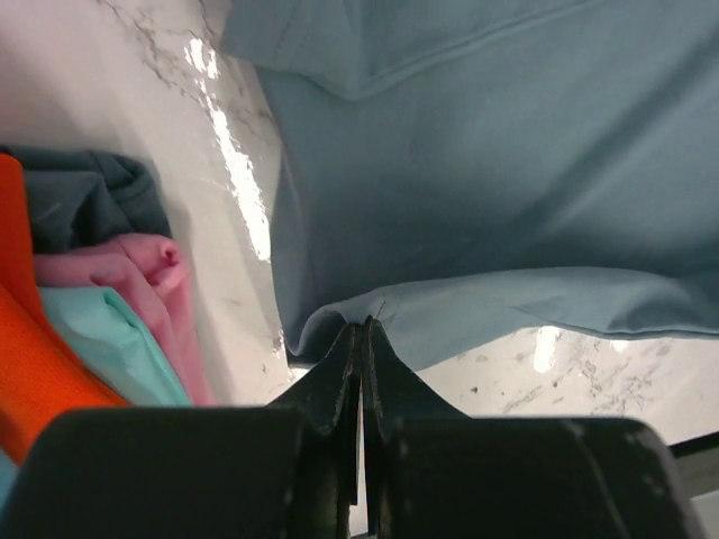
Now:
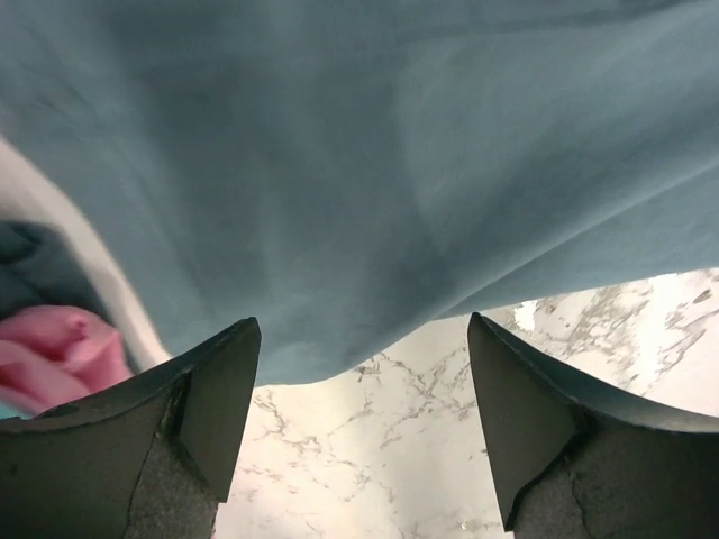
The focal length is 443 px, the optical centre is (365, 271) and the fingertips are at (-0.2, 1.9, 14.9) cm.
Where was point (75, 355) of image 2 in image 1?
[165, 280]
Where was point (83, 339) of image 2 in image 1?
[174, 266]
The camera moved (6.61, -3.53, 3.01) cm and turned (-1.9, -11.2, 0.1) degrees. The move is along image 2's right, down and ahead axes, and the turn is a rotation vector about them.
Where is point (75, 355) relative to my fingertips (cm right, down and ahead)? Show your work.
In image 1: (165, 280)
Lens distortion: small
Corrected for the turn = (165, 280) rotated by (1.9, 11.2, -0.1) degrees = (262, 265)
Parallax in x = 262 - 75 = 187 px
Pixels from centre = 262 - 365 = -103 px
Depth = (focal length × move right - pixels from centre × move ahead) / parallax = (443 × 6.61 - (-103) × 3.01) / 187 = (2928.23 - (-310.03)) / 187 = 3238.26 / 187 = 17.3 cm
Right of the camera ≈ -11.5 cm
Down from the camera ≈ 3.3 cm
From the fingertips = (right, down, depth) - fingertips = (-11.5, 3.3, 17.3) - (-0.2, 1.9, 14.9) = (-11.3, 1.4, 2.4) cm
Between the fingers? no
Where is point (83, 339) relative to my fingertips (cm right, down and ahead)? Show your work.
In image 1: (174, 266)
Lens distortion: small
Corrected for the turn = (174, 266) rotated by (1.9, 11.2, -0.1) degrees = (270, 252)
Parallax in x = 270 - 83 = 187 px
Pixels from centre = 270 - 365 = -95 px
Depth = (focal length × move right - pixels from centre × move ahead) / parallax = (443 × 6.61 - (-95) × 3.01) / 187 = (2928.23 - (-285.95)) / 187 = 3214.18 / 187 = 17.2 cm
Right of the camera ≈ -11.1 cm
Down from the camera ≈ 2.7 cm
From the fingertips = (right, down, depth) - fingertips = (-11.1, 2.7, 17.2) - (-0.2, 1.9, 14.9) = (-10.9, 0.8, 2.3) cm
Between the fingers? no
